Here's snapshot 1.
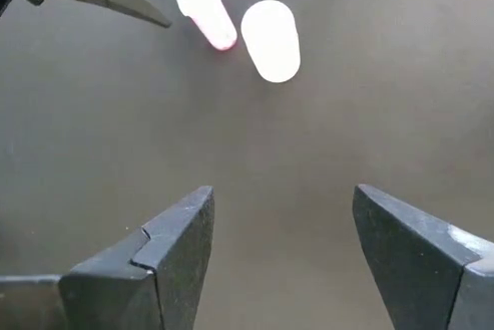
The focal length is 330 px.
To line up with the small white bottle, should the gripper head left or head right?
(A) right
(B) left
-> B
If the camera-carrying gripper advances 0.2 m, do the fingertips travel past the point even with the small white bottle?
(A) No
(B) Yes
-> B
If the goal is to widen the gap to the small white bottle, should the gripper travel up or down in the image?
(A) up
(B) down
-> B
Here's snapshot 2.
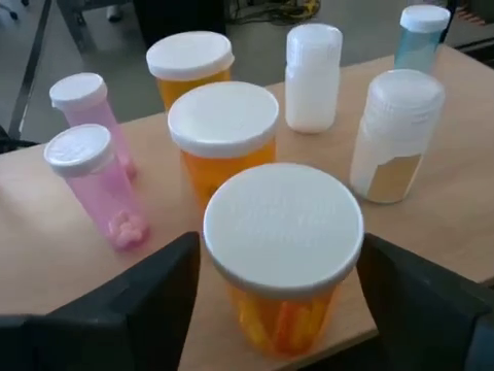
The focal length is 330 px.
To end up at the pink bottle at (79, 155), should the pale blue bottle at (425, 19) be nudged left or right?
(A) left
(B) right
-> A
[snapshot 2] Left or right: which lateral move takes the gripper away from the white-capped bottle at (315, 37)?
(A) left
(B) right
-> A
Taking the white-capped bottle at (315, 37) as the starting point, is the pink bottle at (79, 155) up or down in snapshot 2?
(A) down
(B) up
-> A
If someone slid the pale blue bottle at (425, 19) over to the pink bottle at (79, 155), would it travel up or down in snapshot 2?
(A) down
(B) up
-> A
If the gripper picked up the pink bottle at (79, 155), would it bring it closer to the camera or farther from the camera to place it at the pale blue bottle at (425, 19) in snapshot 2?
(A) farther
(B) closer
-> A
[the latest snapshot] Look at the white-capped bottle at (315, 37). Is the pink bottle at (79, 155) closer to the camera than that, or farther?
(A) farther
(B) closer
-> B
